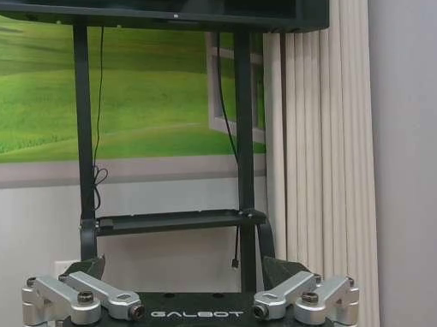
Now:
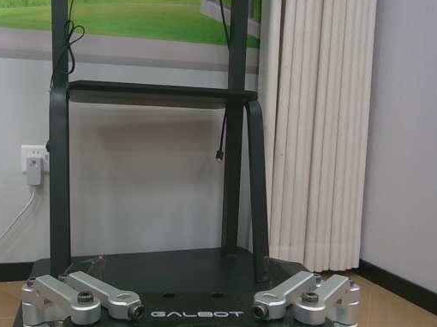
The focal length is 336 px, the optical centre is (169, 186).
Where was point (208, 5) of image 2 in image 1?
[216, 120]
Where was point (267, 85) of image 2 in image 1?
[275, 194]
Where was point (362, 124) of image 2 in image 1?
[369, 220]
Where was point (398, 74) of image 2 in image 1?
[399, 177]
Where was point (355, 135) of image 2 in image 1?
[364, 231]
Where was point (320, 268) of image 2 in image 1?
out of view
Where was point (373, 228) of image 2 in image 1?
[391, 318]
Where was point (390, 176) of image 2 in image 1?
[402, 271]
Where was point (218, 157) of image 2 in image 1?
[233, 265]
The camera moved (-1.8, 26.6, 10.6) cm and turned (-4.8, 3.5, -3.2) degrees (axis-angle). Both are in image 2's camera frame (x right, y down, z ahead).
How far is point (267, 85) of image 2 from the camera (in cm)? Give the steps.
Same point in image 1: (275, 194)
Lens distortion: small
Corrected for the turn = (275, 194) rotated by (4.8, -3.5, 3.2) degrees = (253, 171)
Shift in y = 171 − 85 = 86 px
Pixels from centre = 171 − 186 = -15 px
Depth = (focal length × move down − pixels from centre × move ahead) ÷ shift = (336 × 26.6 − (-15) × 10.6) ÷ 86 = (8937.6 − (-159)) ÷ 86 = 9096.6 ÷ 86 = 105.8 cm
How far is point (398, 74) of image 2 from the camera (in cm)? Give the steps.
Same point in image 1: (399, 177)
Lens distortion: small
Corrected for the turn = (399, 177) rotated by (4.8, -3.5, 3.2) degrees = (372, 161)
Shift in y = 161 − 74 = 87 px
Pixels from centre = 161 − 186 = -25 px
Depth = (focal length × move down − pixels from centre × move ahead) ÷ shift = (336 × 26.6 − (-25) × 10.6) ÷ 87 = (8937.6 − (-265)) ÷ 87 = 9202.6 ÷ 87 = 105.8 cm
